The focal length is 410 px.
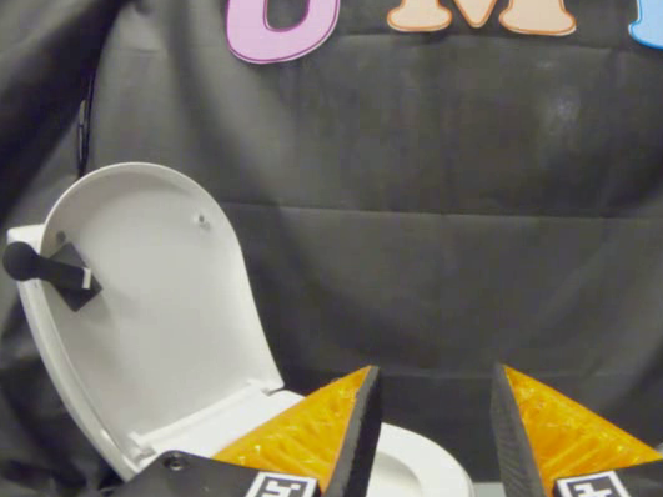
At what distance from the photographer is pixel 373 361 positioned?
825 millimetres

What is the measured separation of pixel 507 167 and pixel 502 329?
1.172ft

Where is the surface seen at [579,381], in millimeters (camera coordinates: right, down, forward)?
(495, 340, 704)

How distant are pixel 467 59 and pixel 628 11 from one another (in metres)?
0.345

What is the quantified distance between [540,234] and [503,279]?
118 millimetres

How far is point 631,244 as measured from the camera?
0.618 meters

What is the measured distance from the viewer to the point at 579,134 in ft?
1.927

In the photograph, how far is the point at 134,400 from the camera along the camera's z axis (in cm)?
46.3

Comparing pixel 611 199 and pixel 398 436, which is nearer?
pixel 398 436

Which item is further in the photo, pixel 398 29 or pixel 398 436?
pixel 398 29

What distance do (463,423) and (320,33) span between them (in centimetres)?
98.1

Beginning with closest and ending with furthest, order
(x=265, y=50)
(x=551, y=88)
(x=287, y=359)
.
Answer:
(x=551, y=88), (x=265, y=50), (x=287, y=359)

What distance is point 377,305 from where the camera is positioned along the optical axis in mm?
788

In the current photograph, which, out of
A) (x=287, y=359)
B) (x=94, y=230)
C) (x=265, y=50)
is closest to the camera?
(x=94, y=230)

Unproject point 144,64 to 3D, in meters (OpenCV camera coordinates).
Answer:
(-0.470, -0.455, 0.790)

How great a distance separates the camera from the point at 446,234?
71.5 centimetres

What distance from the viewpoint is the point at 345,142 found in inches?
28.64

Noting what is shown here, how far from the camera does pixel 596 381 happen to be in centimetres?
68.8

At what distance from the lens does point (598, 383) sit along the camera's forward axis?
68.5 centimetres

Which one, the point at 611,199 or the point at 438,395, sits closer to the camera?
the point at 611,199

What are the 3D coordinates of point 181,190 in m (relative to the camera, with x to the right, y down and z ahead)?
(-0.214, -0.086, 0.544)

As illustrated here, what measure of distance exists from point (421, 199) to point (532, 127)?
0.812ft

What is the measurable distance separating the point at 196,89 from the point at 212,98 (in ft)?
0.170
